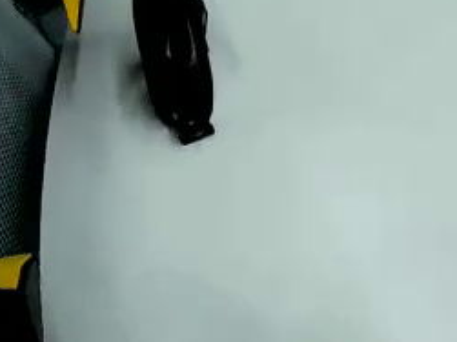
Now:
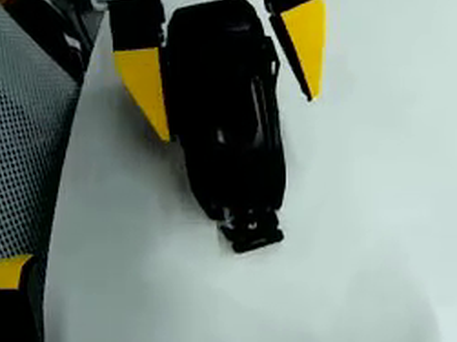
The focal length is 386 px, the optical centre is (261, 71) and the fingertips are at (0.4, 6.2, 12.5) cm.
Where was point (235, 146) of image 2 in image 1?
[179, 61]
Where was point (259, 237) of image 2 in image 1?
[197, 130]
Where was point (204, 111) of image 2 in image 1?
[157, 30]
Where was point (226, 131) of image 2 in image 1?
[172, 48]
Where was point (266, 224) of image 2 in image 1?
[202, 122]
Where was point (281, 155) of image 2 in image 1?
[210, 79]
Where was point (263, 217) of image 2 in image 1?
[200, 119]
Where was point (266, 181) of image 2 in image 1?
[201, 93]
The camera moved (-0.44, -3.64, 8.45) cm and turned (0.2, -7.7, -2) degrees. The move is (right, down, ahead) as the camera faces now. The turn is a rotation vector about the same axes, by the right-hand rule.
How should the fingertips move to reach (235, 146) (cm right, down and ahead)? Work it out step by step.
In image 1: (179, 61)
Lens distortion: small
With the camera's turn undone = (179, 61) rotated by (-0.2, 7.7, 2) degrees = (232, 61)
Disparity in y = 61 - 146 = -85 px
Pixels from centre = 61 - 71 = -10 px
Depth = (focal length * move down - pixels from centre * move ahead) / disparity = (386 * (-3.64) - (-10) * 8.45) / (-85) = (-1405.04 - (-84.5)) / (-85) = -1320.54 / (-85) = 15.5 cm
Right of the camera = (x - centre x) * depth / focal length = (235 - 261) * 15.5 / 386 = -1.0 cm
Down from the camera = (y - centre y) * depth / focal length = (146 - 71) * 15.5 / 386 = 3.0 cm
From the fingertips = (right, down, depth) - fingertips = (-1.0, 3.0, 15.5) - (0.4, 6.2, 12.5) = (-1.4, -3.2, 3.0) cm
Between the fingers? no
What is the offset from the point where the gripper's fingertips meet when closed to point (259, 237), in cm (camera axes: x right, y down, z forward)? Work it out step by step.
In image 1: (197, 130)
Lens distortion: too large to triangulate
Estimated depth ~ 16.6 cm
Right of the camera ~ -0.1 cm
Down from the camera ~ 7.6 cm
From the fingertips = (right, down, depth) - fingertips = (-0.1, 7.6, 16.6) - (0.4, 6.2, 12.5) = (-0.5, 1.4, 4.1) cm
Between the fingers? no
